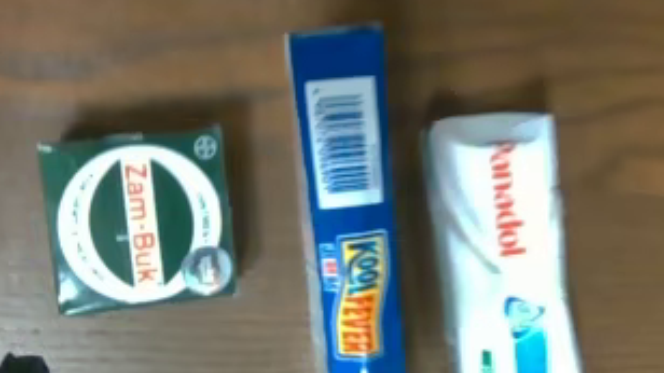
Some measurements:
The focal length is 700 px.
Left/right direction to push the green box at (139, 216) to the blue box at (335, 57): right.
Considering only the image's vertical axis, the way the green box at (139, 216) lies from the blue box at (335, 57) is down.
